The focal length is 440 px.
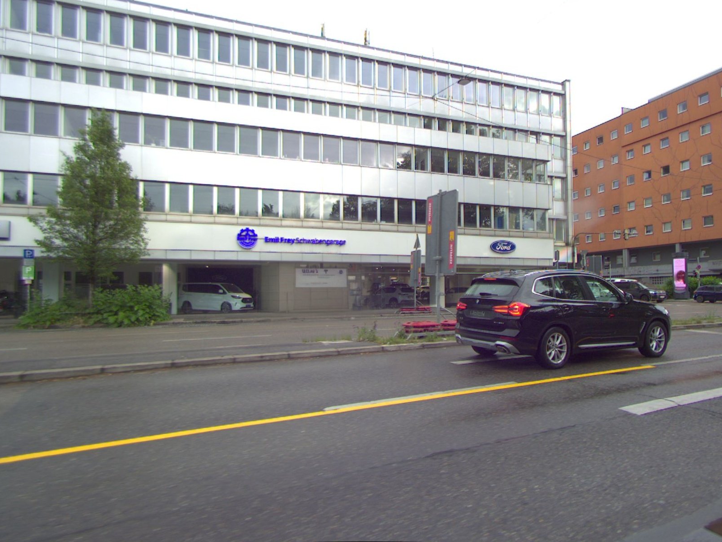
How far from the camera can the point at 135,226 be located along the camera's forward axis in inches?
839

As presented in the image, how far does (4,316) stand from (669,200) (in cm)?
7441

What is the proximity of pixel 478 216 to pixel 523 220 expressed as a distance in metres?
3.54

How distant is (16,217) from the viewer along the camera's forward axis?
876 inches

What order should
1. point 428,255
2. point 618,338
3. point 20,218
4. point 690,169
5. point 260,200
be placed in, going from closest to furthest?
point 618,338 → point 428,255 → point 20,218 → point 260,200 → point 690,169

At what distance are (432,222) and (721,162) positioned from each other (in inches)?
2527

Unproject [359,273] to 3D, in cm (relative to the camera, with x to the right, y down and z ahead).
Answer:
(-8, 21, 3184)

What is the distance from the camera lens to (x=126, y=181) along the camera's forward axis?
21.3 meters

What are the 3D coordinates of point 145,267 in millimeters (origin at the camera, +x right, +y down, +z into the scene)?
(-15474, -272, 32216)

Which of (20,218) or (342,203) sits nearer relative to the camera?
(20,218)

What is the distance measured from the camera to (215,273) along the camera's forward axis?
39.3 m

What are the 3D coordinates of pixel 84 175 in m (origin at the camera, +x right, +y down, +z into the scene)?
(-12.25, -4.09, 20.01)

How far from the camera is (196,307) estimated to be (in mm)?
26448

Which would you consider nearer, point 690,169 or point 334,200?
point 334,200

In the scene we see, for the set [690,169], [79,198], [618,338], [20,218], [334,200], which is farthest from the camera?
[690,169]

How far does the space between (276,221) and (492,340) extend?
819 inches

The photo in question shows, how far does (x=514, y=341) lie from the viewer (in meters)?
7.10

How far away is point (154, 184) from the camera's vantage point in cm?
2755

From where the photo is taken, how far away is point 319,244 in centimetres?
2708

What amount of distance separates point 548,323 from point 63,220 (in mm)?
19931

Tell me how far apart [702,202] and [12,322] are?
239 ft

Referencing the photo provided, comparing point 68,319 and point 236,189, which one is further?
point 236,189

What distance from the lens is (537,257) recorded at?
107 ft
